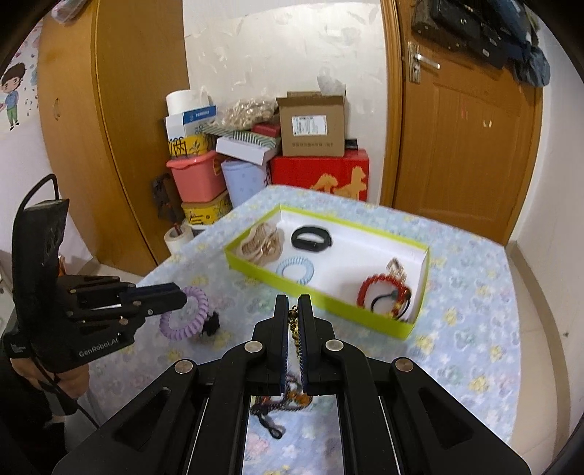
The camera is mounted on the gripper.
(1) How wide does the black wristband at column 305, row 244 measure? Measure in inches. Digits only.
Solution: 2.5
